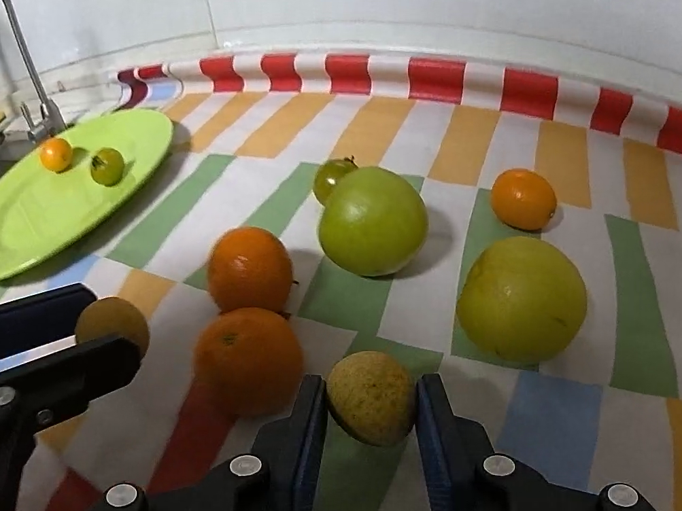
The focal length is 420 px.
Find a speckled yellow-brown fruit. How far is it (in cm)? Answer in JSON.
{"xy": [372, 406], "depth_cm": 10.6}
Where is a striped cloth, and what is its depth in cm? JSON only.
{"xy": [670, 282], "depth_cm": 18.3}
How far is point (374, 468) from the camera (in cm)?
13.9
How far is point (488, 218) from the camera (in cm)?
22.3
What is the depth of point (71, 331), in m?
0.124
